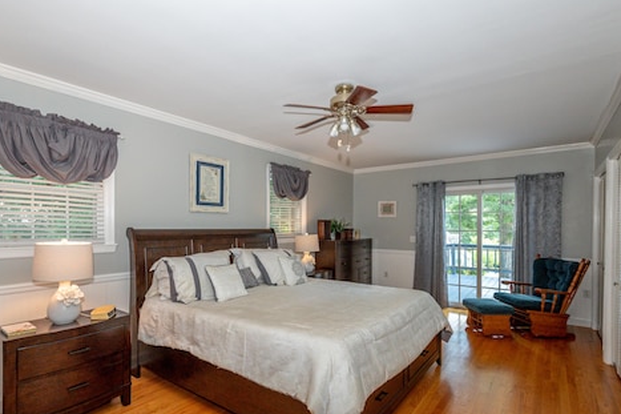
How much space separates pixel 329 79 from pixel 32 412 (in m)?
3.04

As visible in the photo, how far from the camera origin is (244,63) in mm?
2551

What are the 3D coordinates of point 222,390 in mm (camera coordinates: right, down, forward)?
(-637, 1326, 2402)

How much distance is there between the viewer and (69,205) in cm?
285

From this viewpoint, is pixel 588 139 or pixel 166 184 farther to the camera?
pixel 588 139

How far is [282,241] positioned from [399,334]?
2.85 meters

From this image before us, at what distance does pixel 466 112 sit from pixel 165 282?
10.8ft

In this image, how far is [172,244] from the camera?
3.44m

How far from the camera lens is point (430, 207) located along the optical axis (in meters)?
6.00

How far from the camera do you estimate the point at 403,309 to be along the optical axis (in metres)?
2.74

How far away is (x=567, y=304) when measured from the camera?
14.1 feet

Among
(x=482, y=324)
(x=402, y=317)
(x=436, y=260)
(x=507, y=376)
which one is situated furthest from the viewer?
(x=436, y=260)

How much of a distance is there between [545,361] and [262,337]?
10.3 ft

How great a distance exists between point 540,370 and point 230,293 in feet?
9.91

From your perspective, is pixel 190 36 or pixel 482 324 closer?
pixel 190 36

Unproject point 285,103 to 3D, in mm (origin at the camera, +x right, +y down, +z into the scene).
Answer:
(-249, -960, 3341)

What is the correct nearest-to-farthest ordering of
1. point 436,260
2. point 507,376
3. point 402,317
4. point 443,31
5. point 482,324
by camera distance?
point 443,31
point 402,317
point 507,376
point 482,324
point 436,260

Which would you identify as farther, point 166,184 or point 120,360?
point 166,184

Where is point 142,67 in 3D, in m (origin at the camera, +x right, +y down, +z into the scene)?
(-1.24, -1.02, 2.58)

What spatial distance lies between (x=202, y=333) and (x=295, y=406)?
894 mm

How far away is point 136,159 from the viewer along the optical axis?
131 inches

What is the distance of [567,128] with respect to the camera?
14.0 ft

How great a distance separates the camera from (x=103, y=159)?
2987 millimetres
